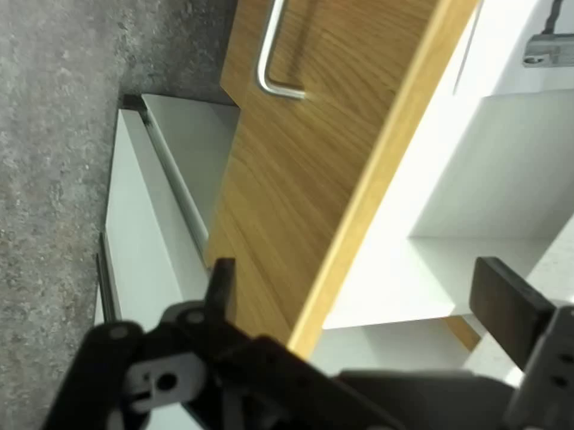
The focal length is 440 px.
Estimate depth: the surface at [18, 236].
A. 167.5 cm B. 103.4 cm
B

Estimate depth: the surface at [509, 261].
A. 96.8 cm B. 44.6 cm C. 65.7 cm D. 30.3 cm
B

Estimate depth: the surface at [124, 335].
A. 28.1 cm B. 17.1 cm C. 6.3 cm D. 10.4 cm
D

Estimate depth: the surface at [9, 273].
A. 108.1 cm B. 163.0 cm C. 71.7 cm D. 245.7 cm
A

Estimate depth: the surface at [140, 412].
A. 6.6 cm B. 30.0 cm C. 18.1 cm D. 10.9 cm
D

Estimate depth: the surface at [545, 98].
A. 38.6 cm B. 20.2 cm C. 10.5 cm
A

